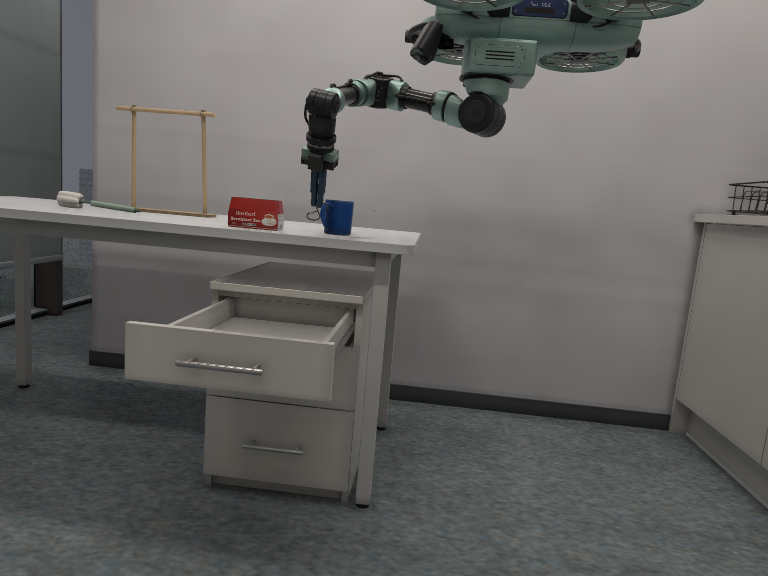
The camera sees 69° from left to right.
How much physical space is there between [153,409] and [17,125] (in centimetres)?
183.5

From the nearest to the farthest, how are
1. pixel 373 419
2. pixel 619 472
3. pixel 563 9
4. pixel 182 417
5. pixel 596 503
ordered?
pixel 563 9
pixel 373 419
pixel 596 503
pixel 619 472
pixel 182 417

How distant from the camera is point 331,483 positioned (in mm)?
1555

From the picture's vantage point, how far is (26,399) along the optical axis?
210.0 centimetres

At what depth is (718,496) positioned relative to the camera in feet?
5.92

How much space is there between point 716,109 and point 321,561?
214.2 cm

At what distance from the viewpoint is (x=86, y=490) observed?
1.53m

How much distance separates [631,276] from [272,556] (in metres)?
1.74

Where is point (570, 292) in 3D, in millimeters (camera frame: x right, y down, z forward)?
(776, 19, 2307)

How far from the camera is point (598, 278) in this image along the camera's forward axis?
2289 millimetres

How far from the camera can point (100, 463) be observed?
1.68 m

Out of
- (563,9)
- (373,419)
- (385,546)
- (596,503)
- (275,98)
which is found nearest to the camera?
(563,9)

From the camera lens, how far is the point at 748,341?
1833 mm

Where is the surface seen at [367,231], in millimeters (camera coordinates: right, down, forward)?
(-55, -188, 1849)

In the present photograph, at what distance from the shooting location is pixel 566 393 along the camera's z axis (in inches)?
93.33

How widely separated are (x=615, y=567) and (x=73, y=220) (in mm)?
1647

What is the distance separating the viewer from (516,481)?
5.869 feet

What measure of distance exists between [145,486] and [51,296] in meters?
2.28

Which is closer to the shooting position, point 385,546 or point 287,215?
point 385,546

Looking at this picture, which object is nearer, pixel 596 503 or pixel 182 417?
pixel 596 503

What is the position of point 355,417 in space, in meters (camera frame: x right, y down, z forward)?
(-0.081, 0.367, 1.573)

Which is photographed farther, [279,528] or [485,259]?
[485,259]

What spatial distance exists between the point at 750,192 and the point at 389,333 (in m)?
1.53
